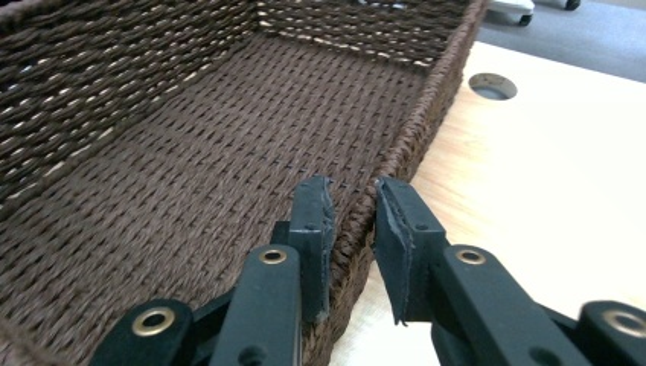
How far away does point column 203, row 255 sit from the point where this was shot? About 8.5 inches from the camera.
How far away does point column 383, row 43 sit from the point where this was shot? About 13.7 inches from the camera.
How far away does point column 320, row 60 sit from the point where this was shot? About 14.2 inches from the camera.
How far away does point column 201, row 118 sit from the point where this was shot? About 12.0 inches from the camera.
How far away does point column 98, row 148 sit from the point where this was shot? About 10.9 inches from the camera.
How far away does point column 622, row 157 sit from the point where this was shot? About 11.0 inches from the camera.
